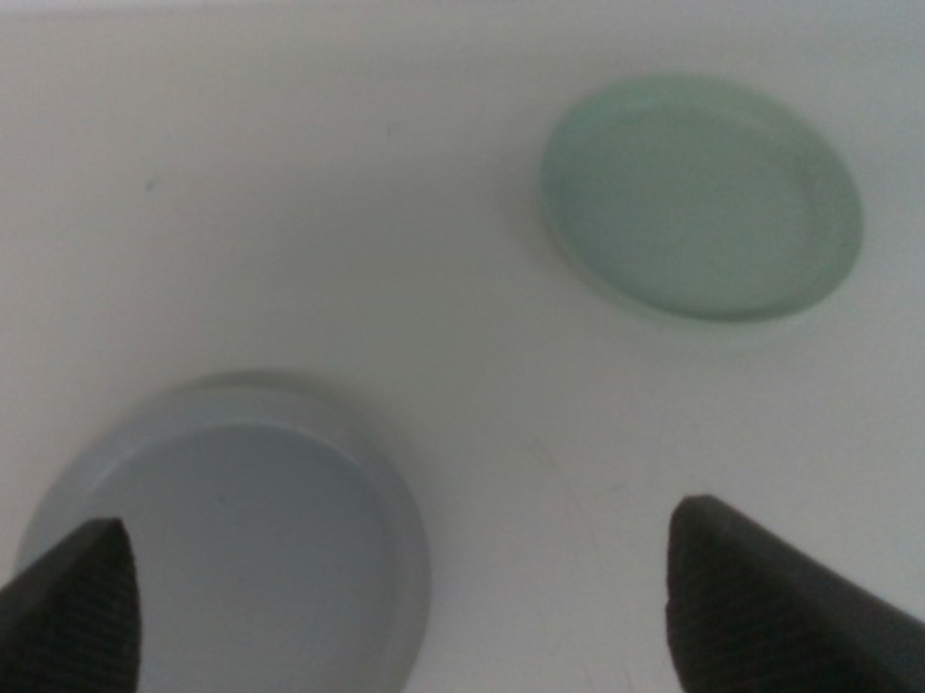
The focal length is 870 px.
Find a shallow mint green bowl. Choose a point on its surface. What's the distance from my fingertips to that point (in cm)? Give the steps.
Where the fingertips would meet: pixel (410, 574), depth ≈ 11.9 cm
Shallow mint green bowl: pixel (700, 191), depth ≈ 54.4 cm
Forward = object depth - fingertip depth = 54.4 - 11.9 = 42.5 cm
Right of the fingertips ≈ 19.4 cm
Down from the fingertips ≈ -12.8 cm
Total distance = √(forward² + right² + down²) = √(42.5² + 19.4² + (-12.8)²) = 48.4 cm
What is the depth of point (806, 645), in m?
0.086
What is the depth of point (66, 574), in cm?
9.7
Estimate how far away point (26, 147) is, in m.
0.534
